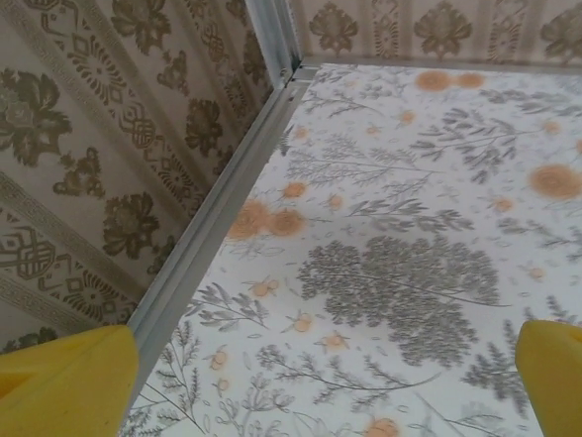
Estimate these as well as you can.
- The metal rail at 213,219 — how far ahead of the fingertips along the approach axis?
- 0.272 meters
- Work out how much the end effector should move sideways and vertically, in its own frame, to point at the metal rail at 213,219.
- Left 0.111 meters; down 0.116 meters
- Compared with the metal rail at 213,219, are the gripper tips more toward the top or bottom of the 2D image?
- Bottom
